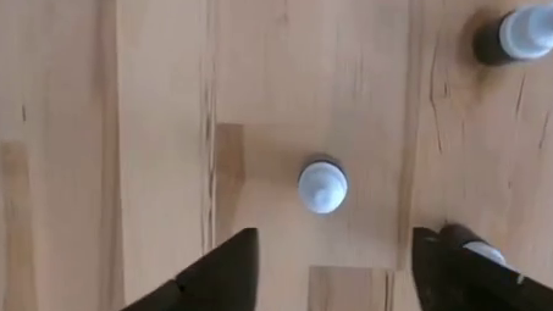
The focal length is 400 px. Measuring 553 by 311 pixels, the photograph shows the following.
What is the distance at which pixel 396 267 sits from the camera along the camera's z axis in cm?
18.0

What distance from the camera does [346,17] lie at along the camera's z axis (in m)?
0.17

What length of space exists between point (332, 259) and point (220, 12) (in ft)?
0.40

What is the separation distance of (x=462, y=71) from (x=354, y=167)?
6.2 cm

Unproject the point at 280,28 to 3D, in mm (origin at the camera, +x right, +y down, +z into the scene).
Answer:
(2, -54, 174)

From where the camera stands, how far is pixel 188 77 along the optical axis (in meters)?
0.18

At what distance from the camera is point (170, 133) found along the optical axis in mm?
185

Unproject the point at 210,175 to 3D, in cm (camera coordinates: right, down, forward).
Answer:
(-3.0, 0.9, 18.5)

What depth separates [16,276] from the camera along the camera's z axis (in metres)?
0.20

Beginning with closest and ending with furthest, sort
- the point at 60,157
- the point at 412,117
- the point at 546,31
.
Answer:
1. the point at 546,31
2. the point at 412,117
3. the point at 60,157

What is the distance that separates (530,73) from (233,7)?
13.0cm

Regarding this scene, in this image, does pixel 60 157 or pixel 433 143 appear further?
pixel 60 157

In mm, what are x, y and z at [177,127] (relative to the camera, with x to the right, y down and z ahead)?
(-44, -12, 184)

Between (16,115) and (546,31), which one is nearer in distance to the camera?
(546,31)

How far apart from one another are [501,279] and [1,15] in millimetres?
219

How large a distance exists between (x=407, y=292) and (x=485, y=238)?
1.71 inches

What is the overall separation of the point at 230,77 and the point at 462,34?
101 millimetres

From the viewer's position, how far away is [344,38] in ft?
0.56

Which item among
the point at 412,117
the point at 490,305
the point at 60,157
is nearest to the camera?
the point at 490,305

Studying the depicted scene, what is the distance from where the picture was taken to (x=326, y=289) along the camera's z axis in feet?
0.60

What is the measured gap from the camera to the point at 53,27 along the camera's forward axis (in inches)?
7.31

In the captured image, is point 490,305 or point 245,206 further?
point 245,206

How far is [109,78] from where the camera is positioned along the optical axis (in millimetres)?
185
